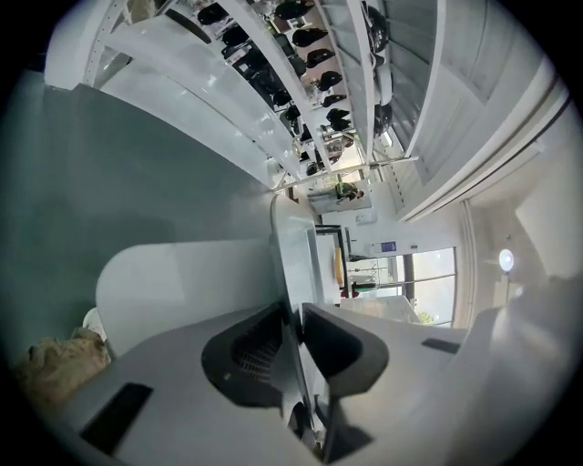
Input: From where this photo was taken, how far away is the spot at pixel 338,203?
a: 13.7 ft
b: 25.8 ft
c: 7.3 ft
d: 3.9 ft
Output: a
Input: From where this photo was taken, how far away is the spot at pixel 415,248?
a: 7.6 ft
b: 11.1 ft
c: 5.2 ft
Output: b
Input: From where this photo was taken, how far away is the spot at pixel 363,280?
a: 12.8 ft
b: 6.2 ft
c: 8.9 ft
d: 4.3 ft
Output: a
